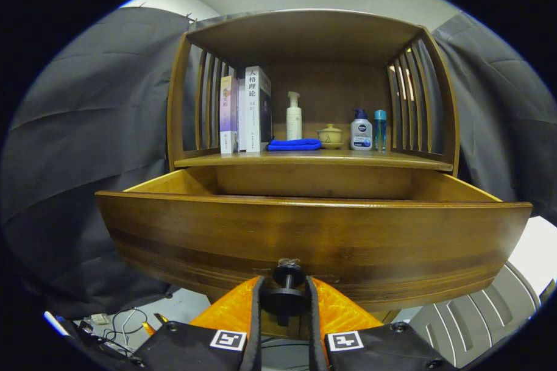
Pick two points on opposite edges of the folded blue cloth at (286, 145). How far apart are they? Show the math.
Real span ≈ 13.4 cm
Edges: (267, 146), (321, 144)
Span in pixels = √((321 - 267)² + (146 - 144)²) = 54 px
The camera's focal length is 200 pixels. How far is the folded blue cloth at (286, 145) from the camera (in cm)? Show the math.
Distance = focal length × real span / span in pixels = 200 × 13.4 / 54 = 49.6 cm
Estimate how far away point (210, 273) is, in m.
0.169
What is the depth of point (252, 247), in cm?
15.2
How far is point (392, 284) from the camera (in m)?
0.151
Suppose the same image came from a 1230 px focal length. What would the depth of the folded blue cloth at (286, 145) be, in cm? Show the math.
Distance = focal length × real span / span in pixels = 1230 × 13.4 / 54 = 305.2 cm
